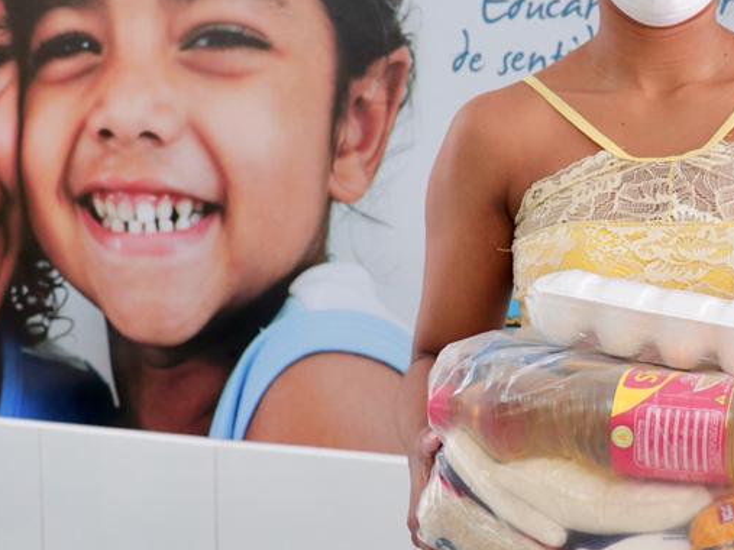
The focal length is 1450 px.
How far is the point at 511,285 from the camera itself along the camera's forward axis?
1403 mm

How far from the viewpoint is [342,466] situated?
130 inches

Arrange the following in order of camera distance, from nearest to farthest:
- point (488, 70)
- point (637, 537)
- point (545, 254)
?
point (637, 537) → point (545, 254) → point (488, 70)

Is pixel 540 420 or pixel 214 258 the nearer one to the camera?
pixel 540 420

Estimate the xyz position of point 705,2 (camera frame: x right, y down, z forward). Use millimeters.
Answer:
(317, -256, 1324)

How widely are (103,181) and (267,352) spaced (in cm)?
59

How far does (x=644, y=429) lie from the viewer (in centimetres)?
100

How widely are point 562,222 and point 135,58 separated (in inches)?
93.5

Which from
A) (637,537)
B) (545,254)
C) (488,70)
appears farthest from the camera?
(488,70)

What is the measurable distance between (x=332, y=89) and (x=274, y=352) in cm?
62

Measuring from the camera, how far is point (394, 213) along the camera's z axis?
10.5 feet

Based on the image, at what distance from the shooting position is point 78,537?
371 cm

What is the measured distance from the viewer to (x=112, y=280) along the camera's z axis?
357 centimetres

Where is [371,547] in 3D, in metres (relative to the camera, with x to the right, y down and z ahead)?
(0.01, 0.61, 3.28)

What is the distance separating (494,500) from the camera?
1076 millimetres

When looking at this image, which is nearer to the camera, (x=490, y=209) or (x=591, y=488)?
(x=591, y=488)

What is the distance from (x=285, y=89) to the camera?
3295mm

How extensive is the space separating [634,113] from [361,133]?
6.38 ft

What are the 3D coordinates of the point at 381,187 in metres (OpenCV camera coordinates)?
(0.03, -0.19, 3.21)

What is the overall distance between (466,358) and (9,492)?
2876 mm

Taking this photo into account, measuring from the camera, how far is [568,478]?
1.04 metres

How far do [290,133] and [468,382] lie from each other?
223cm
